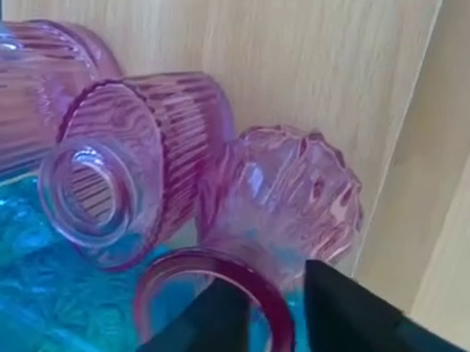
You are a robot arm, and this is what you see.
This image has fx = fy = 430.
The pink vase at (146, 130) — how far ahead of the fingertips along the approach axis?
3.5 centimeters
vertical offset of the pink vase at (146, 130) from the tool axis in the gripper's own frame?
up 3.1 centimeters
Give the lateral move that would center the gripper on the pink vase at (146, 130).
left 3.7 centimeters
